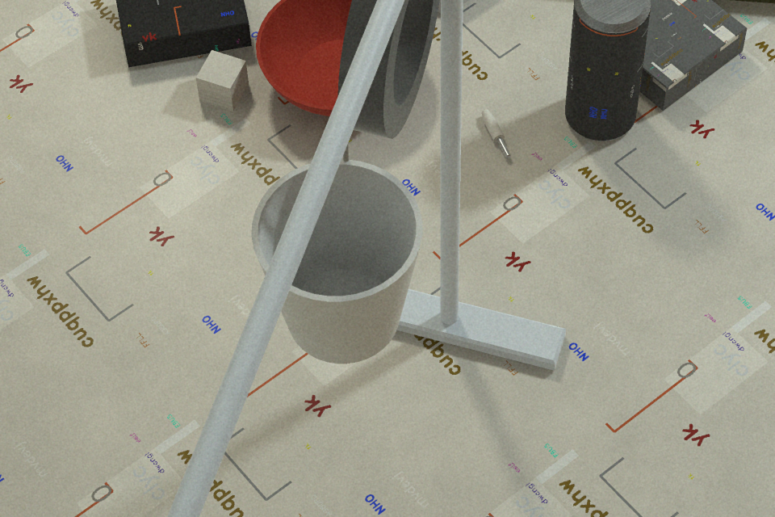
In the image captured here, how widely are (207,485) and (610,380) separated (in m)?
0.610

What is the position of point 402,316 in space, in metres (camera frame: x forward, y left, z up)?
(1.433, -0.010, -0.040)

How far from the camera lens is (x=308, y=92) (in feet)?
5.089

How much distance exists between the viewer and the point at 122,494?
1.376 metres

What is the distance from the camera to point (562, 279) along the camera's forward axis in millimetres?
1461

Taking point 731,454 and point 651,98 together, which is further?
point 651,98

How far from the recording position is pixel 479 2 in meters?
1.601

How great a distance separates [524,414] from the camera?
1.402 m

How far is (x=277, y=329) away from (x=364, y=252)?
429mm

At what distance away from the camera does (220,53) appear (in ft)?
5.061

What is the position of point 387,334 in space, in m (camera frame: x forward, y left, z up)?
(0.999, 0.000, -0.037)

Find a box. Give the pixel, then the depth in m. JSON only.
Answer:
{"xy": [686, 47], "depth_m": 1.536}

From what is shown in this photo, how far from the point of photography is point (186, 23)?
1.559 metres

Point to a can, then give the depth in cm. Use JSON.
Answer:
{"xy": [605, 66], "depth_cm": 144.7}

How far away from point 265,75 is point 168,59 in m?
0.099

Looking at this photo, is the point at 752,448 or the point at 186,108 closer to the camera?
the point at 752,448

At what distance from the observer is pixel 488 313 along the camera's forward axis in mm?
1433

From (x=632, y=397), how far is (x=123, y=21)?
0.484 m
